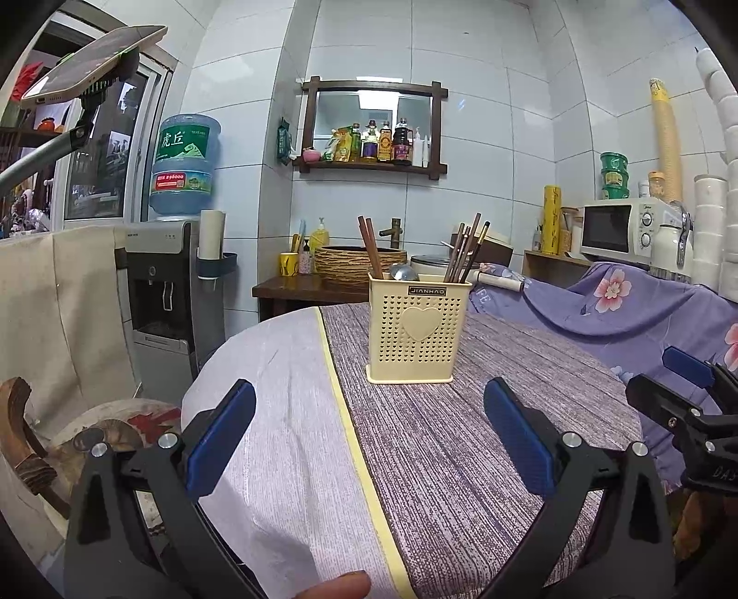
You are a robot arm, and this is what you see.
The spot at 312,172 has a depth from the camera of 1.335 m.
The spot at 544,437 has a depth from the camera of 0.066 m.
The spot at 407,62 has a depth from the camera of 1.169 m.
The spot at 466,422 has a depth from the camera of 0.309 m.
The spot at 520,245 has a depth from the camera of 1.392 m.
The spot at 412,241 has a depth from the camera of 1.404 m.
